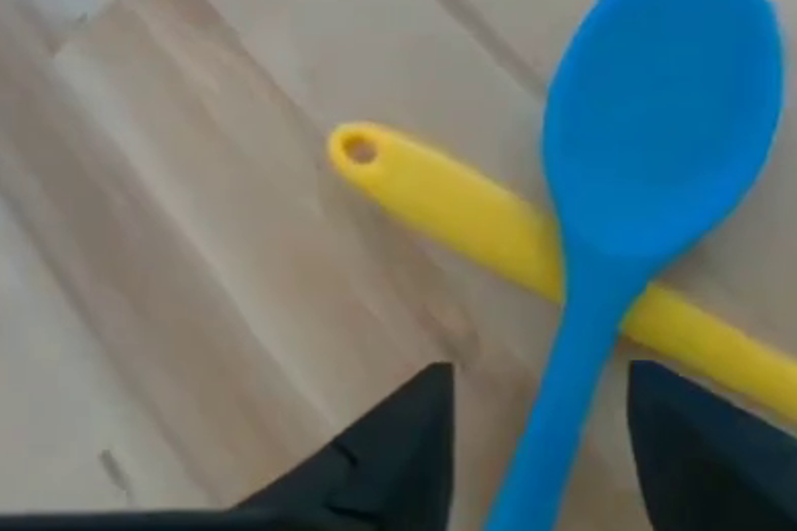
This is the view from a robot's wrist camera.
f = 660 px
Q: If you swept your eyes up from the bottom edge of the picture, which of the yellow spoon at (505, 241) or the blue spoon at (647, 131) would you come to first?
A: The yellow spoon
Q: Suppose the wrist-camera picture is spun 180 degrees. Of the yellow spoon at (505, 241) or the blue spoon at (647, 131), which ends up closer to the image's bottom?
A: The blue spoon
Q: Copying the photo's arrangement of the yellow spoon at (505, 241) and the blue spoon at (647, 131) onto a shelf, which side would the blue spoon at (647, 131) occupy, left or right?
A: Right
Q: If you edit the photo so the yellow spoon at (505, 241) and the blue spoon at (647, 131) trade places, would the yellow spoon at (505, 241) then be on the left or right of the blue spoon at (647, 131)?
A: Right
